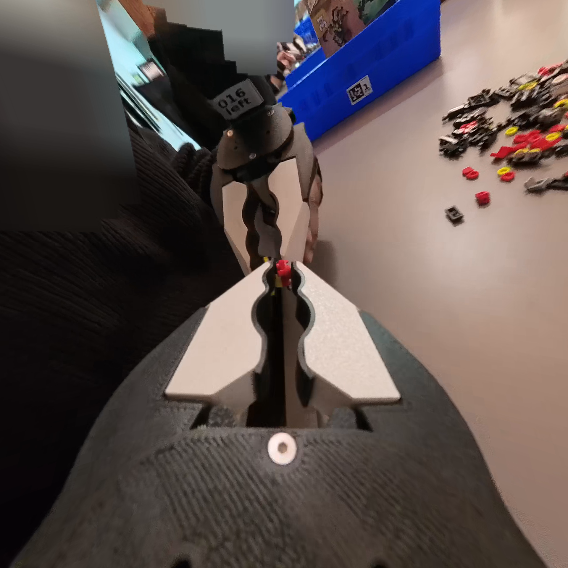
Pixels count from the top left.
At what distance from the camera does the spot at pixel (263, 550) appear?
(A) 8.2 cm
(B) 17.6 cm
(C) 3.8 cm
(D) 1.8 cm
(C) 3.8 cm
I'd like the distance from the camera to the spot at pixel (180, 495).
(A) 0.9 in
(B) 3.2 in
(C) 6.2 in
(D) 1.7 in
(D) 1.7 in
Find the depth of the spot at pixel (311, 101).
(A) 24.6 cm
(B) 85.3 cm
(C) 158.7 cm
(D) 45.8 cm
(D) 45.8 cm
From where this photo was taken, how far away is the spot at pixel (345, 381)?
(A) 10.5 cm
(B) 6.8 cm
(B) 6.8 cm
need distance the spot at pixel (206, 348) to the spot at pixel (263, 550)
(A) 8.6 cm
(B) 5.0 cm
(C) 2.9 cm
(B) 5.0 cm
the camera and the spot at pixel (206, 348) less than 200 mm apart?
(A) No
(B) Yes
(B) Yes
